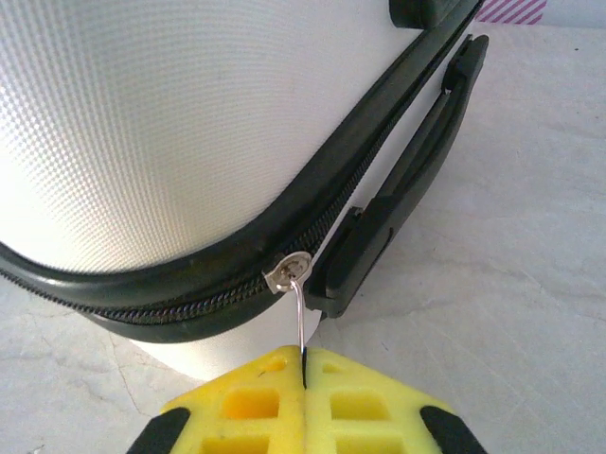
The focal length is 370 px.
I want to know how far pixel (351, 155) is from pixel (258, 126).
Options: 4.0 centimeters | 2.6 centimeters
4.0 centimeters
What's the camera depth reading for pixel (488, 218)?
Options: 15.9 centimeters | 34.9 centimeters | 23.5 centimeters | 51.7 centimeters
23.5 centimeters
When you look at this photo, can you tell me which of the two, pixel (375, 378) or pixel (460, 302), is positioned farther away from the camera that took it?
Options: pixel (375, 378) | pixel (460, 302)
pixel (460, 302)
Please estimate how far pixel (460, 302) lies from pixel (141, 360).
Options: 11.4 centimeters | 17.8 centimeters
17.8 centimeters
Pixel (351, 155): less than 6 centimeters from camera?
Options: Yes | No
No
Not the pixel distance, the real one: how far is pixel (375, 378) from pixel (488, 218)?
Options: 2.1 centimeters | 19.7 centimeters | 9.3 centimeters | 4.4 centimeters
19.7 centimeters
